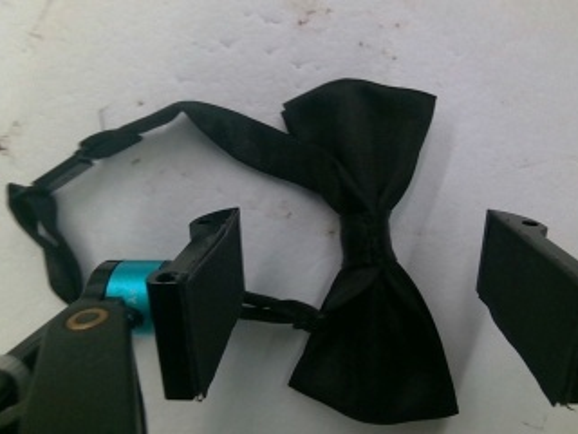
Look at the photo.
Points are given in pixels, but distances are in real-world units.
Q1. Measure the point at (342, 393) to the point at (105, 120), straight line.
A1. 12 cm

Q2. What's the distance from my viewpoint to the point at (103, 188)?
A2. 14 cm

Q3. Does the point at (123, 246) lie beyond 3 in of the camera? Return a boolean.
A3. True

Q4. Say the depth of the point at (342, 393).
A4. 10 cm

